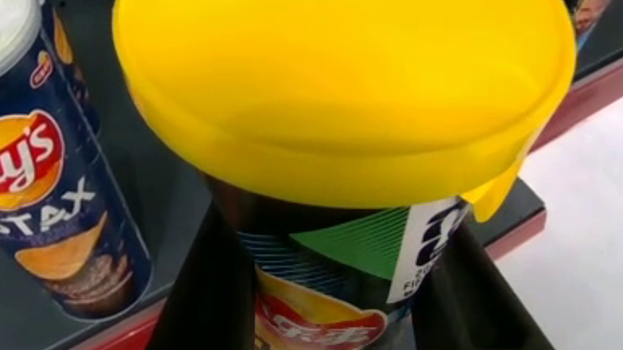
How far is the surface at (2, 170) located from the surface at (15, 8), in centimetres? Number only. 5.8
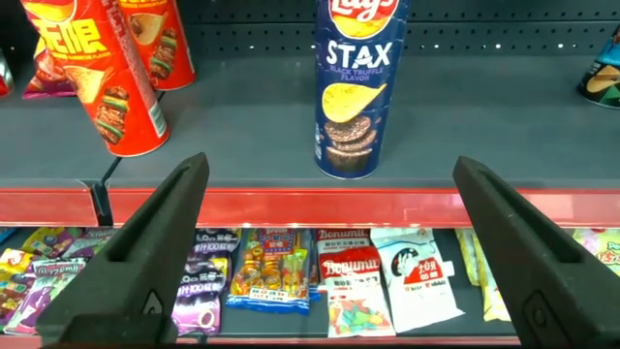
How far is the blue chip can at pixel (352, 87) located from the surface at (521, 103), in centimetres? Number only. 29.7
